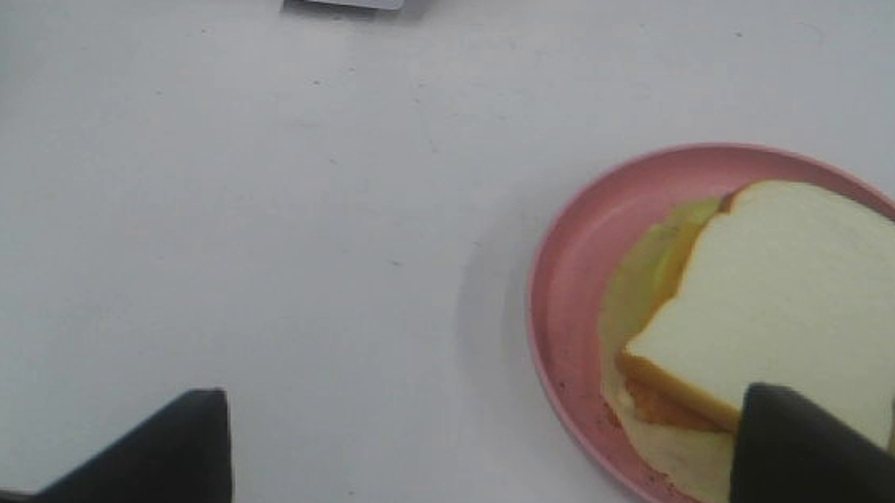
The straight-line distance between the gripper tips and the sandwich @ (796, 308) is 26.9 centimeters.
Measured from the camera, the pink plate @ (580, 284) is 40.8 centimeters away.
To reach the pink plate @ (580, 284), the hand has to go right.
